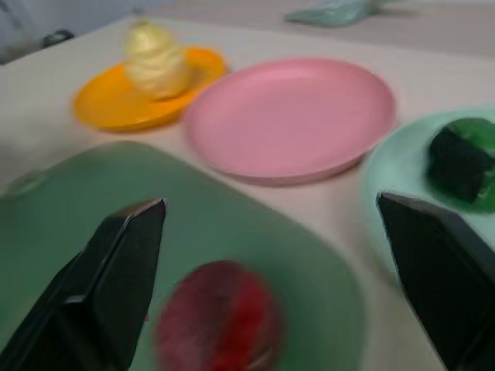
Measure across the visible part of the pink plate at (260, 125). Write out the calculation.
Real span ≈ 18.3 cm
Edges: (187, 137), (395, 104)
Span in pixels = √((395 - 187)² + (137 - 104)²) = 211 px
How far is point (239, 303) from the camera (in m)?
0.124
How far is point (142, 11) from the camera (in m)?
0.745
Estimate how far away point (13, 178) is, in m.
0.311
